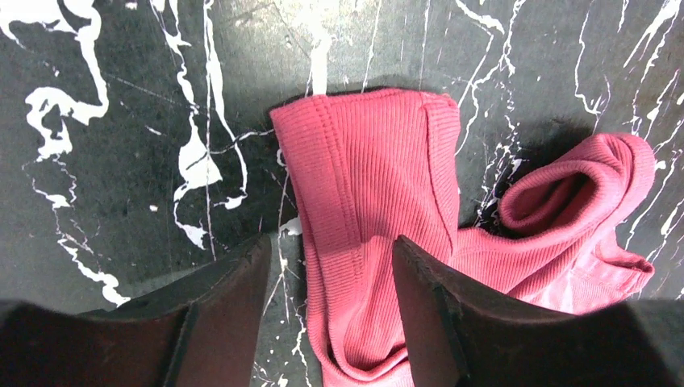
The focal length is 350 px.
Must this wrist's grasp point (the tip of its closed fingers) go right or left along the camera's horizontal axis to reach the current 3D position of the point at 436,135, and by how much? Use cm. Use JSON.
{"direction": "right", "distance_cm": 4.3}

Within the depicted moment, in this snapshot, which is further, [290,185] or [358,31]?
[290,185]

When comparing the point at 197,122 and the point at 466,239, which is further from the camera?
the point at 466,239

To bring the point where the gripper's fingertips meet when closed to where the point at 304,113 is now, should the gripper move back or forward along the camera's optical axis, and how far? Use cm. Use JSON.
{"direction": "back", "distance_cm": 2.7}

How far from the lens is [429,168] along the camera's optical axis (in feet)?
0.47

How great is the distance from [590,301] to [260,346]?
261 millimetres

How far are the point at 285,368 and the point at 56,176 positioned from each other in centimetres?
14.9

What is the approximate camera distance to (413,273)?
10.6cm

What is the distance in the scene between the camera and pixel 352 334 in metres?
0.18

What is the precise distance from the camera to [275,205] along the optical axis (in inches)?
5.67

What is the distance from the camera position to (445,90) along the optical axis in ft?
0.48

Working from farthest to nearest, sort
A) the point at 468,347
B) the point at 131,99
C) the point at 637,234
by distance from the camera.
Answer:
the point at 637,234 > the point at 131,99 > the point at 468,347

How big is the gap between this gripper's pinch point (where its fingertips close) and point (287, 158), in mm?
41

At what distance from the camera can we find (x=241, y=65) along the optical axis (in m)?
0.11

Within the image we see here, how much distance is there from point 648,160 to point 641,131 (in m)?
0.05

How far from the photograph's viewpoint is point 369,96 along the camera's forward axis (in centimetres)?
13.0

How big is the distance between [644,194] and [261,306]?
199mm

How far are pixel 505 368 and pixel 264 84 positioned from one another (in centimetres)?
10.6

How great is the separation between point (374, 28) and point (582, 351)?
0.12 metres

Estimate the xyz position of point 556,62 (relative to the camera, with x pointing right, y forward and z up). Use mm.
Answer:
(101, 158, 62)

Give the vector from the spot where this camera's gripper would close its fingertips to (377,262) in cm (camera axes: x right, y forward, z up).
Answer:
(2.1, 1.1, -1.2)

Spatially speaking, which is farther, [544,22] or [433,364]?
[544,22]

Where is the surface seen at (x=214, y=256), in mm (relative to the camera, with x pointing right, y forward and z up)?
(-51, 145, -25)

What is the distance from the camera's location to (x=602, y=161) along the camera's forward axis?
0.529 feet

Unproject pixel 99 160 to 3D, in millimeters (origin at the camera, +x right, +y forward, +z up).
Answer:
(-77, 113, 12)

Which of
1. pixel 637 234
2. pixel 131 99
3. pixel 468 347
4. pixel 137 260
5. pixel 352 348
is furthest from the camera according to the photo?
pixel 637 234

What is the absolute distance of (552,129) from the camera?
17.8cm
